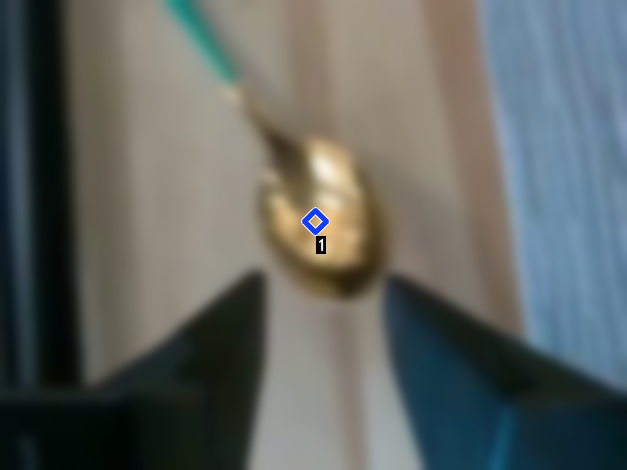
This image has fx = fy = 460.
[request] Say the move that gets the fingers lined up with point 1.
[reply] 0.4 cm left and 1.1 cm up to line up with point 1.
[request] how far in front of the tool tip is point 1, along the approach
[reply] I'd say 2.3 cm.
